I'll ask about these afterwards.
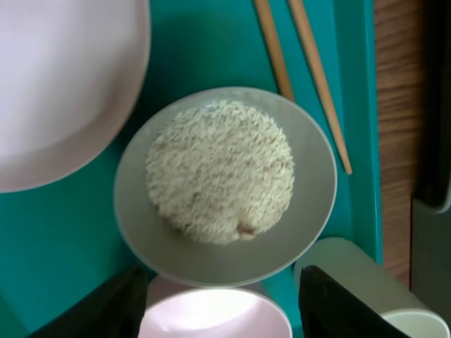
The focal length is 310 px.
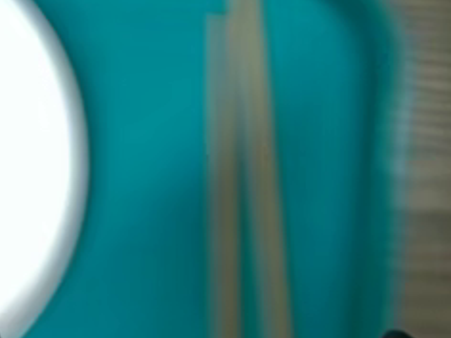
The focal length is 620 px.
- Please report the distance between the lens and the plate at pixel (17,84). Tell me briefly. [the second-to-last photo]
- Somewhere near 16.9 cm.
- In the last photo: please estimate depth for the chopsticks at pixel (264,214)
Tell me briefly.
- I'd say 24.3 cm.
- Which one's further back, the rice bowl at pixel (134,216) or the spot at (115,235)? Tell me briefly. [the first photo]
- I'd go with the spot at (115,235).
